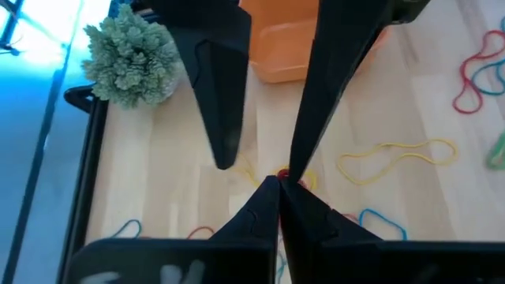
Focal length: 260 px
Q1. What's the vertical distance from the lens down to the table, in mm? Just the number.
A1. 360

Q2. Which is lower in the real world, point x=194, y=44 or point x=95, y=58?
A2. point x=95, y=58

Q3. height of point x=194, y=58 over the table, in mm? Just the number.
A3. 288

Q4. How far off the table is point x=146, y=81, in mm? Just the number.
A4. 90

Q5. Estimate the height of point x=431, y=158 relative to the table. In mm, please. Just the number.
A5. 0

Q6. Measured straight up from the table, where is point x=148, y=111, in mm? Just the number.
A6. 0

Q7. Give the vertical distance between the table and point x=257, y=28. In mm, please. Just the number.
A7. 22

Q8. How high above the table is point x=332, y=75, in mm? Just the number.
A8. 287

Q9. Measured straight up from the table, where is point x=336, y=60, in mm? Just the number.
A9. 290

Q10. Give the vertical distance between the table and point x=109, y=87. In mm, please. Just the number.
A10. 103

